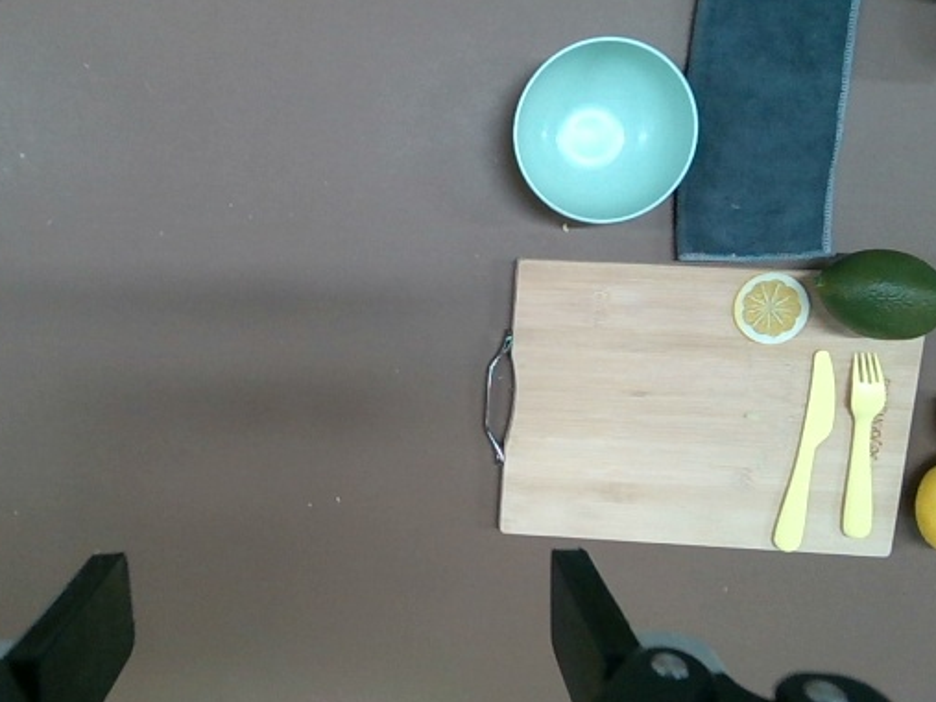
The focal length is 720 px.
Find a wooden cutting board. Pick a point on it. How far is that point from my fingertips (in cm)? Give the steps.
Where the fingertips would meet: pixel (342, 562), depth ≈ 16.4 cm
Wooden cutting board: pixel (654, 433), depth ≈ 59.3 cm
Ahead = object depth − fingertip depth = 59.3 − 16.4 = 42.9 cm
Right of the fingertips ≈ 23.2 cm
Down from the fingertips ≈ 5.0 cm
Total distance = √(ahead² + right² + down²) = √(42.9² + 23.2² + 5.0²) = 49.0 cm
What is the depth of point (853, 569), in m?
0.61
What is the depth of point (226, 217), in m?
0.60
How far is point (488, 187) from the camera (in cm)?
58.2
